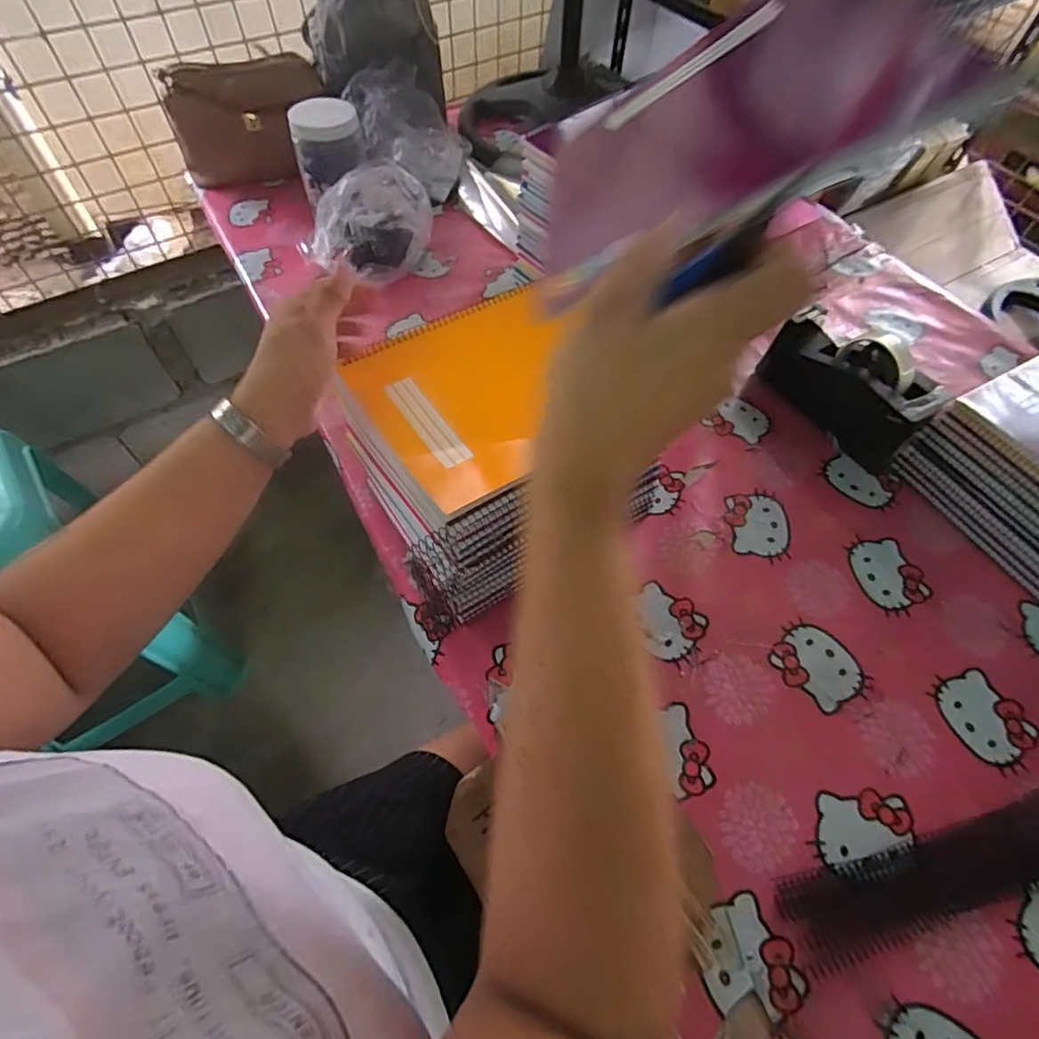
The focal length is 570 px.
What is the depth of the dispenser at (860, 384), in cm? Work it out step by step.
Edge pixels: (780, 330), (910, 437)
Actual size: about 20.1 cm
Apparent size = sqrt((910 - 780)^2 + (437 - 330)^2) = 168 px
Distance from the camera = focal length * actual size / apparent size = 570 * 20.1 / 168 = 68.2 cm
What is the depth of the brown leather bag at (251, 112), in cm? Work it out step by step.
Edge pixels: (162, 92), (323, 92)
Actual size: about 26.4 cm
Apparent size = 323 - 162 = 161 px
Distance from the camera = focal length * actual size / apparent size = 570 * 26.4 / 161 = 93.5 cm
